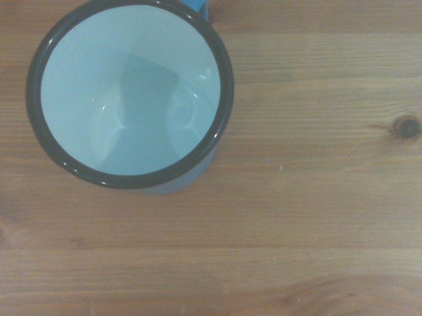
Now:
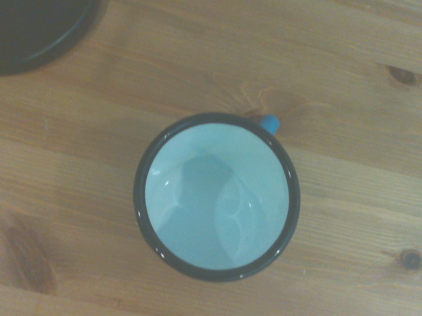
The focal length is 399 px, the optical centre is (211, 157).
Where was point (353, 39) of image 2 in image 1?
out of view
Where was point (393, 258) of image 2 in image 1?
[384, 130]
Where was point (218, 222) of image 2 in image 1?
[172, 135]
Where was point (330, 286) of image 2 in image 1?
[313, 177]
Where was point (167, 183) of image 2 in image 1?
[104, 107]
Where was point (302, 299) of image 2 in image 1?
[283, 197]
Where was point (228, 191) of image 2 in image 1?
[178, 99]
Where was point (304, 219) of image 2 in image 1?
[272, 110]
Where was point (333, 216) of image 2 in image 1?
[305, 99]
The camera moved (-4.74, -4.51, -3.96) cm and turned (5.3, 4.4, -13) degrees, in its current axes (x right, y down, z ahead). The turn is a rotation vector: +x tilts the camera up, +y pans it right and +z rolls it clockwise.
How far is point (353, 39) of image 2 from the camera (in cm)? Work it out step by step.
Match in image 1: out of view, so can't triangulate
Estimated depth ~ 34.5 cm
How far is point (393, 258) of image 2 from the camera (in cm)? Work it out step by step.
Match in image 1: (384, 130)
Lens distortion: small
Corrected for the turn = (384, 130) rotated by (-5.3, -4.4, 13) degrees = (347, 202)
Disparity in y = 202 - 258 = -56 px
Pixels from centre = 202 - 157 = 45 px
Depth = (focal length * move down - pixels from centre * move ahead) / disparity = (399 * (-4.51) - 45 * (-3.96)) / (-56) = (-1799.49 - (-178.2)) / (-56) = -1621.29 / (-56) = 29.0 cm
